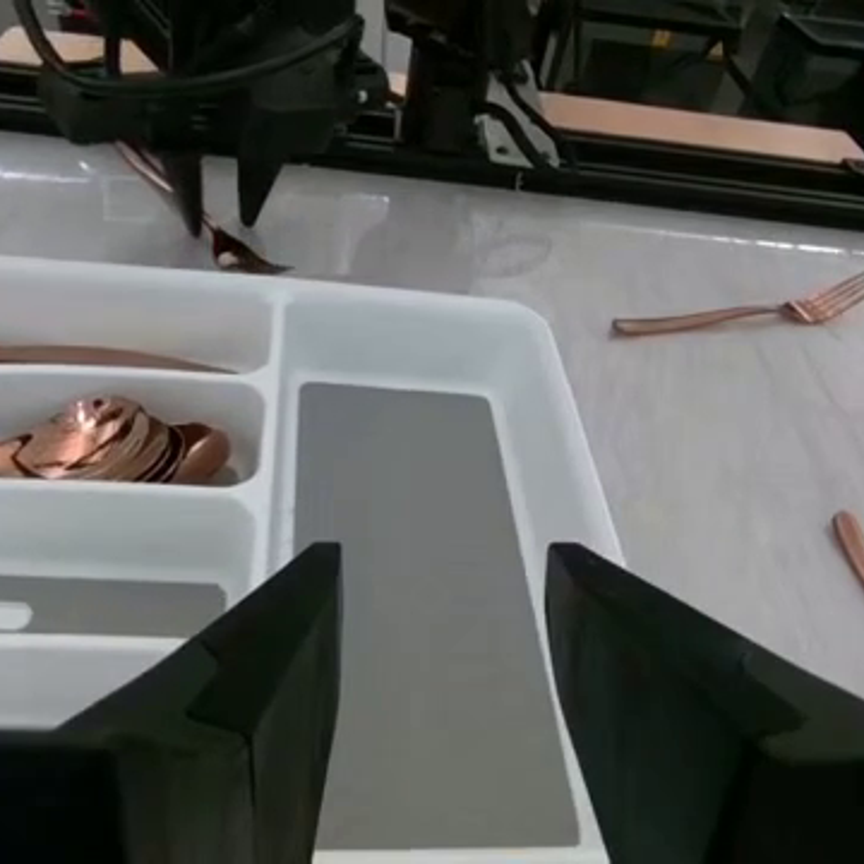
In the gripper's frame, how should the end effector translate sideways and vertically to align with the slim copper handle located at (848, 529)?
It's 20.6 centimeters to the right and 10.7 centimeters down.

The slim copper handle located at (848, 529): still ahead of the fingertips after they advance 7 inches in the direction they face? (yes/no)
Yes.

